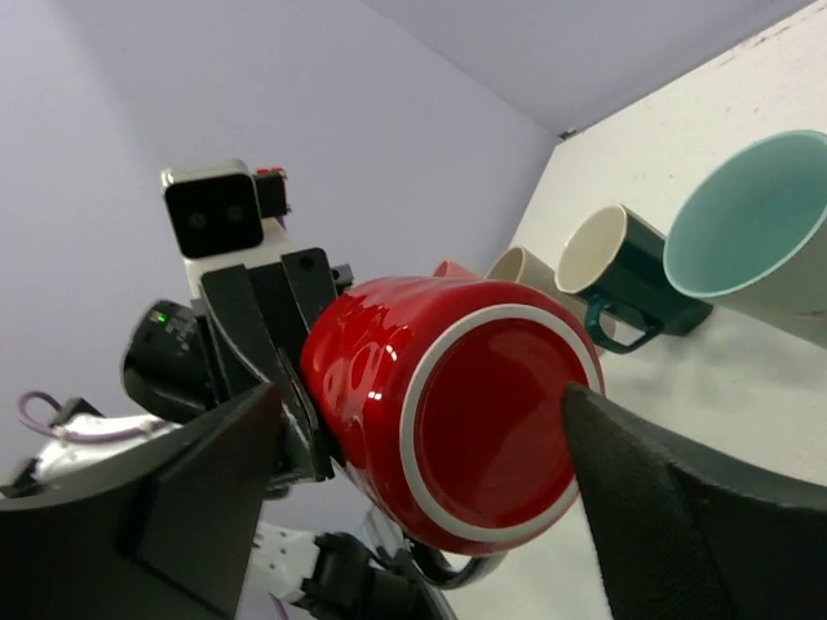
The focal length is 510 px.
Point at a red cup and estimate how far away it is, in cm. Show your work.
Position in the image: (437, 377)
Edges: (411, 537), (475, 281)
Apparent size = √((475 − 411)² + (537 − 281)²) = 264 px
Physical size ≈ 7.0 cm
Distance = focal length × physical size / apparent size = 510 × 7.0 / 264 = 13.5 cm
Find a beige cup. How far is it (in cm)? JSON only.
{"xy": [526, 264], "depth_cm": 48.0}
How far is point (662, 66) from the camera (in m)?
0.691
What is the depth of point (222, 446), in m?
0.105
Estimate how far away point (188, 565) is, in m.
0.089
